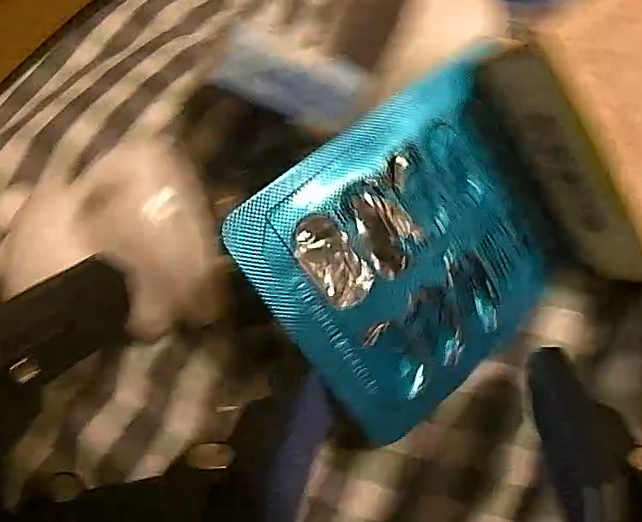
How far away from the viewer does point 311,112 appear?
0.127 meters

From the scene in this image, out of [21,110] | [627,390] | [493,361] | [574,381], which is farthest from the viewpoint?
[21,110]

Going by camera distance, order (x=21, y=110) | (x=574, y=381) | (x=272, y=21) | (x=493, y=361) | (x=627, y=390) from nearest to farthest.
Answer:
(x=574, y=381)
(x=627, y=390)
(x=493, y=361)
(x=21, y=110)
(x=272, y=21)

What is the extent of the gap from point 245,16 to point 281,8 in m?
0.017

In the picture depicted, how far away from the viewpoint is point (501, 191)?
120 millimetres

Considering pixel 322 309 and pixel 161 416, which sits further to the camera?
pixel 161 416

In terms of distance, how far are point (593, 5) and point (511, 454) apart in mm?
116

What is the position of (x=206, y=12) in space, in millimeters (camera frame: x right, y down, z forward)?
(-54, -106, 209)

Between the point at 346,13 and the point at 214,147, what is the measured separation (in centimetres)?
6.5

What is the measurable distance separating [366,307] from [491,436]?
5.4cm

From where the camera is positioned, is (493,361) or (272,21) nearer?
(493,361)

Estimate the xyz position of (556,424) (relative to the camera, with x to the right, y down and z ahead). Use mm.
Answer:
(41, 31, 86)

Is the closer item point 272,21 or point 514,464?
point 514,464

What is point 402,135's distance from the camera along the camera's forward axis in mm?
108

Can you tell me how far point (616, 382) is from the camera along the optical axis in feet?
0.382

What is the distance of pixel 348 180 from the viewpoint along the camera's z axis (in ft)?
0.333

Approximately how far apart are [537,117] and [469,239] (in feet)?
0.111

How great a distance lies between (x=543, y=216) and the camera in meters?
0.128

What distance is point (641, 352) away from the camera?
0.115 m

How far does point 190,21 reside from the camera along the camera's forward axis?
0.662 ft

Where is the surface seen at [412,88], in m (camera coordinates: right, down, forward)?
(0.019, -0.038, 0.110)

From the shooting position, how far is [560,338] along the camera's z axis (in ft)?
0.431

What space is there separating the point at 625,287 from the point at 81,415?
15.2 cm
